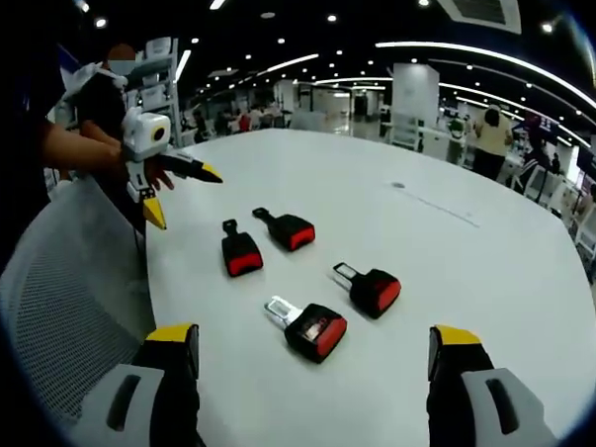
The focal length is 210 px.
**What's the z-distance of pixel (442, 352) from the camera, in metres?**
roughly 0.065 m

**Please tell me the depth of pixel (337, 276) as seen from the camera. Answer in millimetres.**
roughly 277 mm

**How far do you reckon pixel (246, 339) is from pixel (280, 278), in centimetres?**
roughly 10.0 cm

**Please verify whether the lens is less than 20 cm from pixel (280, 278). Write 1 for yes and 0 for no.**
0

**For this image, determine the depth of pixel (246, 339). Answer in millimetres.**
roughly 199 mm

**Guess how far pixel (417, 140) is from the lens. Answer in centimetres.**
roughly 283.3 cm

